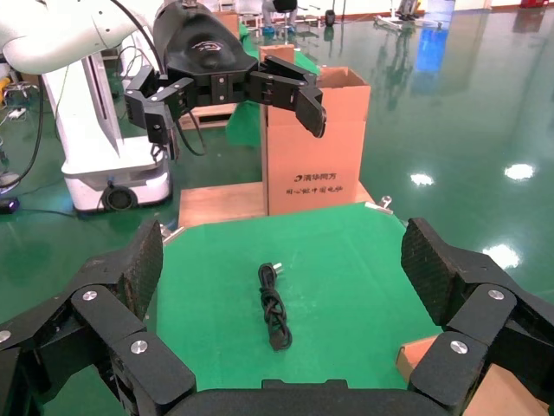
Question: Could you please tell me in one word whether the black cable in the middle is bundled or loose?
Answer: Bundled

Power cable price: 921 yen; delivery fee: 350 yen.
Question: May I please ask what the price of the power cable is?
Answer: 921 yen

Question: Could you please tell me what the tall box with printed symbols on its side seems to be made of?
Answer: It seems to be made of cardboard.

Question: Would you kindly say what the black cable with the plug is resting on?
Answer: A green surface

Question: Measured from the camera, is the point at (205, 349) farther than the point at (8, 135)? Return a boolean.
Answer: False

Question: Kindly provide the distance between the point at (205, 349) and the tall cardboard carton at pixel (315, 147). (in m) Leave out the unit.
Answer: 1.17

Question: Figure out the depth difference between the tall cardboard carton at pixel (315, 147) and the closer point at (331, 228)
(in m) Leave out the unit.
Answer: 0.70

